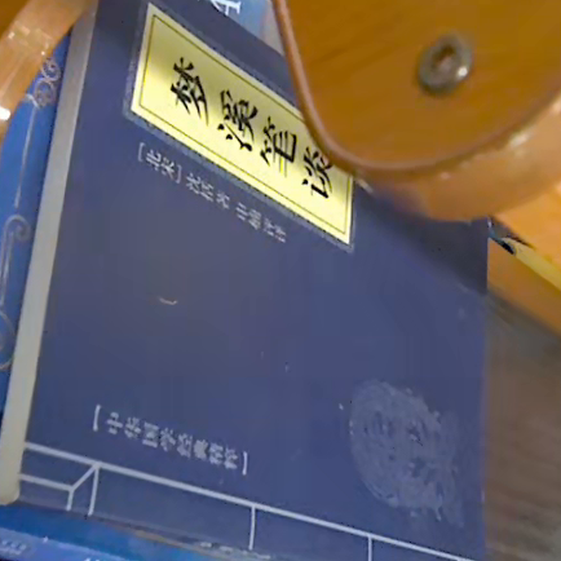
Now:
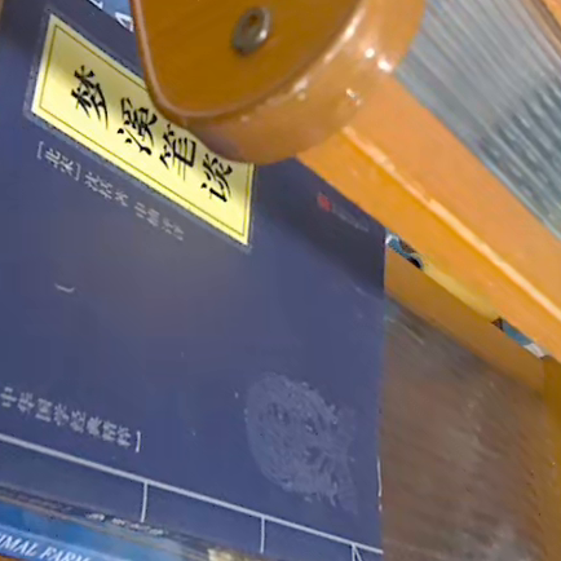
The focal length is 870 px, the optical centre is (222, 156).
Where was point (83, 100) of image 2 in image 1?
[182, 95]
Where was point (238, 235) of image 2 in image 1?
[340, 234]
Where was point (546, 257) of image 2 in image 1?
out of view
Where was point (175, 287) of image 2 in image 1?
[279, 276]
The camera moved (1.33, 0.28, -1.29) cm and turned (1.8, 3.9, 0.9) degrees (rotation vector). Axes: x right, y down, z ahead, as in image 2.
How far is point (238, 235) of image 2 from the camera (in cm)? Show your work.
Match in image 1: (340, 234)
Lens distortion: small
With the camera's turn undone = (340, 234) rotated by (-1.8, -3.9, -0.9) degrees = (282, 260)
Shift in x = 282 - 238 = 44 px
Pixels from centre = 282 - 222 = 60 px
Depth = (focal length * move right - pixels from centre * move ahead) / shift = (870 * 1.33 - 60 * (-1.29)) / 44 = (1157.1 - (-77.4)) / 44 = 1234.5 / 44 = 28.1 cm
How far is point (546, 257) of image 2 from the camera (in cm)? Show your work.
Match in image 1: out of view, so can't triangulate
Depth ~ 16.6 cm
